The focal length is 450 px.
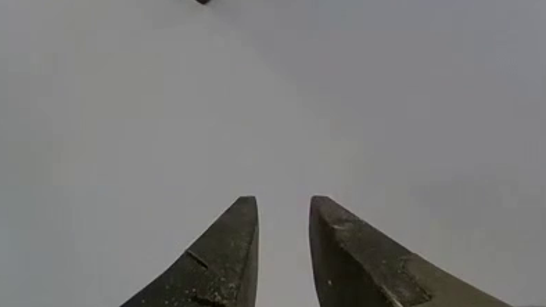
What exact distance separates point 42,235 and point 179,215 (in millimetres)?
111

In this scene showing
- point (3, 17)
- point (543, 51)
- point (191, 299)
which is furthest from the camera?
point (3, 17)

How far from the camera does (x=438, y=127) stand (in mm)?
198

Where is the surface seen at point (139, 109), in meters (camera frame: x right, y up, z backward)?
(-0.079, 0.026, -0.262)

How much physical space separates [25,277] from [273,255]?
0.185 metres

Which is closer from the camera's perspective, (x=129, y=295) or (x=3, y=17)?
(x=129, y=295)

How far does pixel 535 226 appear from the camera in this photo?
0.184m

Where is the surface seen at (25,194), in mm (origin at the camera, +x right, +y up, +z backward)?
(-169, -28, -298)

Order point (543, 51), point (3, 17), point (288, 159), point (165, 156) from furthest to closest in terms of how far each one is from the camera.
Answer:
1. point (3, 17)
2. point (165, 156)
3. point (288, 159)
4. point (543, 51)

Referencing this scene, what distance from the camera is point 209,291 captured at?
0.207ft

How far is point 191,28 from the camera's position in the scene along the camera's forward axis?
0.249 meters

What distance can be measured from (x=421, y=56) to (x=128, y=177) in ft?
0.570

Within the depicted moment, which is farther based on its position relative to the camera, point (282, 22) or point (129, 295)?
point (129, 295)

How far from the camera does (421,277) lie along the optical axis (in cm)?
6.7

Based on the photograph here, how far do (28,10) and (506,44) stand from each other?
293 mm

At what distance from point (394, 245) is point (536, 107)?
140 millimetres

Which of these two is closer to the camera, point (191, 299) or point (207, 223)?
point (191, 299)

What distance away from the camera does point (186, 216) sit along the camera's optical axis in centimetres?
24.8

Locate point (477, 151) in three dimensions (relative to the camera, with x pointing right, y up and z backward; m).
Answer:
(0.085, 0.001, -0.192)

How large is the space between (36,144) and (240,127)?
0.154m

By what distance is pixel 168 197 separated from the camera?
252 millimetres

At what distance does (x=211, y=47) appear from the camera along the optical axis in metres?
0.244

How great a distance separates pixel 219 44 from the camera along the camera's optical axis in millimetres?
242
